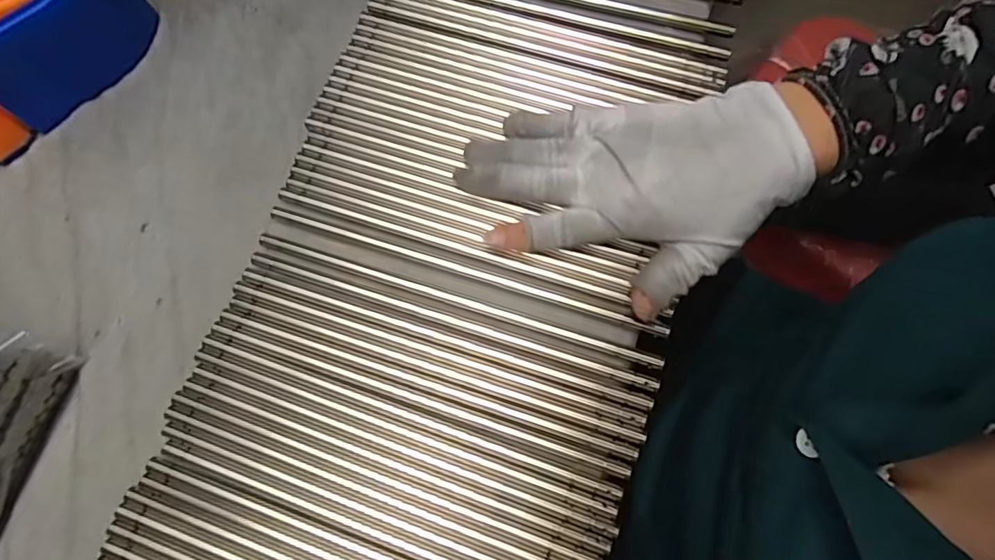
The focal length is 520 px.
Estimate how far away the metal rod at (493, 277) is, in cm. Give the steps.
Edge pixels: (281, 208), (628, 310)
Physical size: about 20.0 cm
Size in pixels = sqrt((628 - 281)^2 + (310 - 208)^2) = 362 px
Depth = focal length * physical size / size in pixels = 520 * 20.0 / 362 = 28.7 cm
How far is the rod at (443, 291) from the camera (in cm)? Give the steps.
Edge pixels: (269, 233), (661, 349)
Physical size: about 22.3 cm
Size in pixels = sqrt((661 - 269)^2 + (349 - 233)^2) = 409 px
Depth = focal length * physical size / size in pixels = 520 * 22.3 / 409 = 28.4 cm
